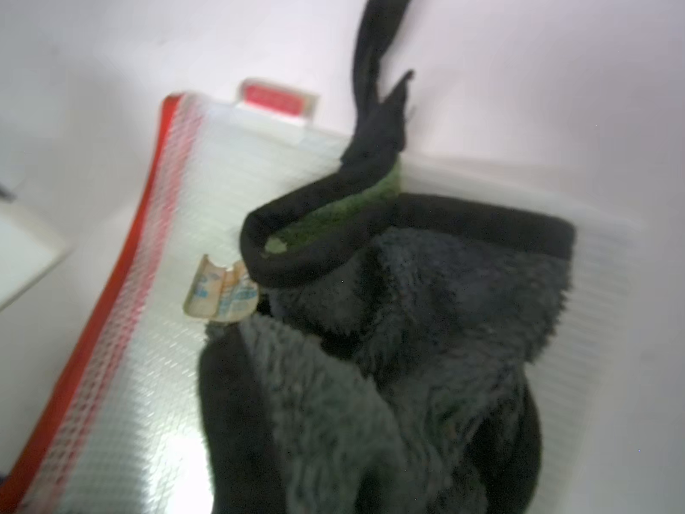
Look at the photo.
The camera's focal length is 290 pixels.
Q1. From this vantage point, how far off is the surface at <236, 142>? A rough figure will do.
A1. 0.11m

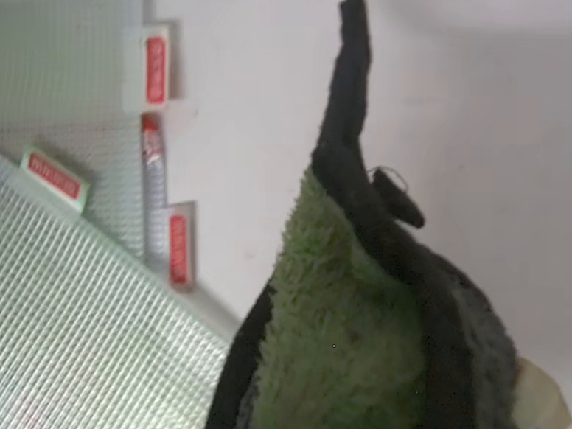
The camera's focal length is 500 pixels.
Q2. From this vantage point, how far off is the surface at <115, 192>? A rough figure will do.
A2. 0.20m

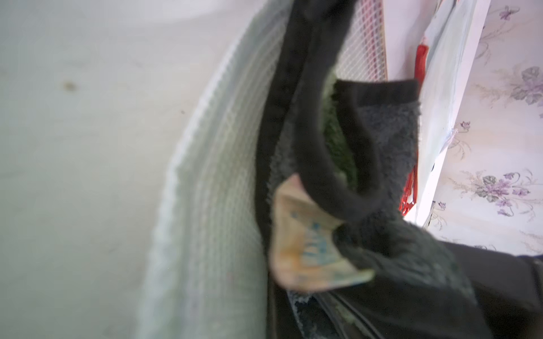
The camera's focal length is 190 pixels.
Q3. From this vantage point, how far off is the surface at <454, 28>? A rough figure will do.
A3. 0.20m

